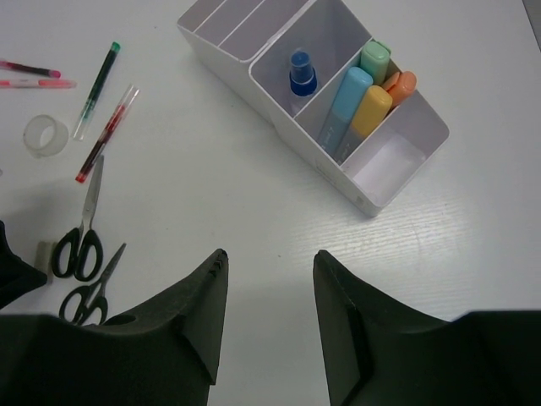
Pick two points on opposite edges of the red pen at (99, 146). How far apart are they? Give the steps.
Real size ≈ 14.0 cm
Opposite edges: (80, 182), (134, 87)
Size in the image = sqrt((134 - 80)^2 + (182 - 87)^2) = 109 px
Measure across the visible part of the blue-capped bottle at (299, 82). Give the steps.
Real size ≈ 2.3 cm
Opposite edges: (290, 83), (317, 82)
Size in the image = sqrt((317 - 290)^2 + (83 - 82)^2) = 27 px
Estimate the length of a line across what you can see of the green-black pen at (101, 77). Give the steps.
Real size ≈ 14.1 cm
Opposite edges: (76, 139), (116, 42)
Size in the image = sqrt((116 - 76)^2 + (139 - 42)^2) = 105 px
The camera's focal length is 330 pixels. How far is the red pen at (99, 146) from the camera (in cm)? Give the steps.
Distance = focal length * real size / size in the image = 330 * 14.0 / 109 = 42.4 cm
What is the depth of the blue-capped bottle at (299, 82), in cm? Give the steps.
Distance = focal length * real size / size in the image = 330 * 2.3 / 27 = 28.1 cm
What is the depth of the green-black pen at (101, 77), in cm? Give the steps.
Distance = focal length * real size / size in the image = 330 * 14.1 / 105 = 44.3 cm
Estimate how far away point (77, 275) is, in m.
0.391
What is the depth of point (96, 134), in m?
0.429
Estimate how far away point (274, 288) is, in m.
0.354
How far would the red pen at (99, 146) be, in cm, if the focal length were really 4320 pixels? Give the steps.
Distance = focal length * real size / size in the image = 4320 * 14.0 / 109 = 554.9 cm
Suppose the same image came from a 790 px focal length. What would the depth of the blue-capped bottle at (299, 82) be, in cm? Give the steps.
Distance = focal length * real size / size in the image = 790 * 2.3 / 27 = 67.3 cm
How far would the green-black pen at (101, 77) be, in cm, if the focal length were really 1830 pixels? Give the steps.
Distance = focal length * real size / size in the image = 1830 * 14.1 / 105 = 245.7 cm
